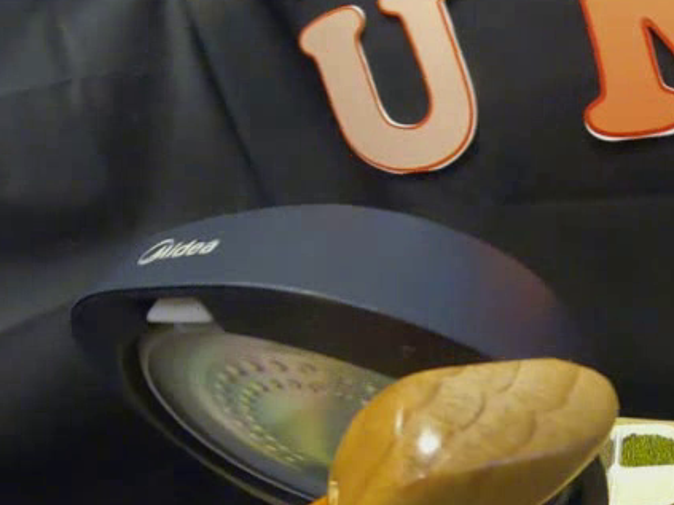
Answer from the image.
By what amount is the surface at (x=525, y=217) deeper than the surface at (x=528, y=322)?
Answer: 0.485 metres
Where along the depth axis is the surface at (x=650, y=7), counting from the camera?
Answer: 0.390 metres
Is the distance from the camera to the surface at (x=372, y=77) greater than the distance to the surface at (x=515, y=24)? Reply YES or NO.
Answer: YES
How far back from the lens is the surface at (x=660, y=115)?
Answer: 0.436 metres
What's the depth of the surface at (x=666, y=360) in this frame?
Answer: 0.535 metres
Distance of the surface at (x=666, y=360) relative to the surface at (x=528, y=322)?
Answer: 0.575 metres
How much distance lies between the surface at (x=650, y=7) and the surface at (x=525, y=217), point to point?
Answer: 0.322 metres
